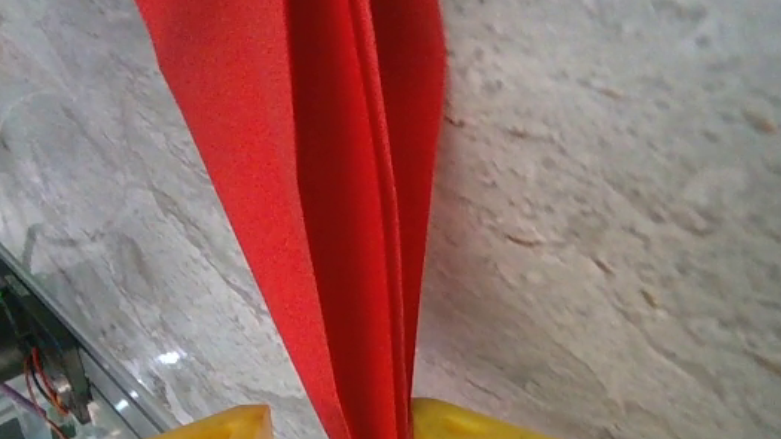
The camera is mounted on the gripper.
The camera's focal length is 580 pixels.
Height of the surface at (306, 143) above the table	1.8 cm
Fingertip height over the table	2.8 cm
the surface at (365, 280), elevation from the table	1.9 cm
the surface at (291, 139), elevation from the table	1.8 cm
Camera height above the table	7.4 cm
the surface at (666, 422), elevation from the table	0.0 cm
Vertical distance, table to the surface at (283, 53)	1.6 cm
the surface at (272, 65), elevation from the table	1.6 cm
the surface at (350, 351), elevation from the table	2.3 cm
